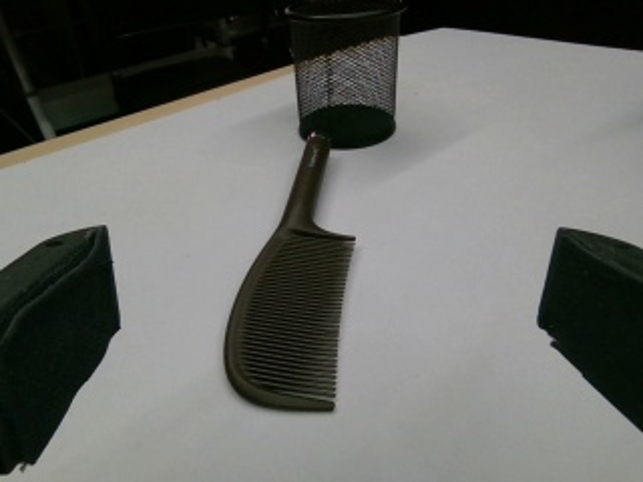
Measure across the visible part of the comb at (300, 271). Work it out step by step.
True span: about 4.8 cm
Opposite edges: (252, 266), (346, 277)
Span in the image = sqrt((346 - 252)^2 + (277 - 266)^2) = 95 px
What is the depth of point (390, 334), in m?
0.197
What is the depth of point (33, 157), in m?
0.390
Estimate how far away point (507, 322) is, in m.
0.197
